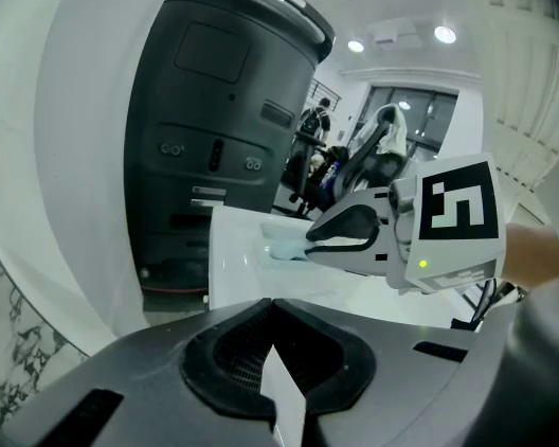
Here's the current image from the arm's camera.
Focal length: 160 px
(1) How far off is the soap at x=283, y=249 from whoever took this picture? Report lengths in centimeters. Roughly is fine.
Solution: 21 cm
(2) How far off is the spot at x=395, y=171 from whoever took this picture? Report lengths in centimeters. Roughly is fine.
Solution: 123 cm
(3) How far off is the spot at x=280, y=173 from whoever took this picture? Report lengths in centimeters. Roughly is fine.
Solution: 56 cm
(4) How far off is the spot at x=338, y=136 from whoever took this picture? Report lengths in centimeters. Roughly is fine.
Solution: 595 cm
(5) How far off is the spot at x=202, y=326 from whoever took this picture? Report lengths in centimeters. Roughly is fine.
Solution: 6 cm
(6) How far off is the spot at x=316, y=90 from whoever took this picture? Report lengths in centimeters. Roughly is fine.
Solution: 509 cm
